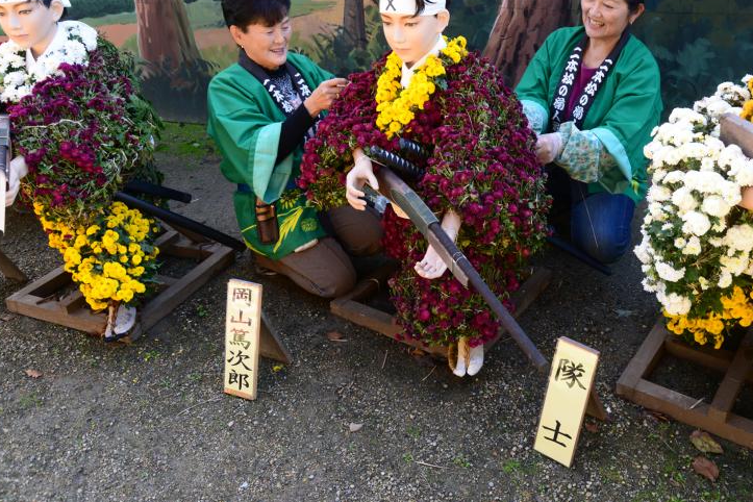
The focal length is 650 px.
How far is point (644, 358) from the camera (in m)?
2.789
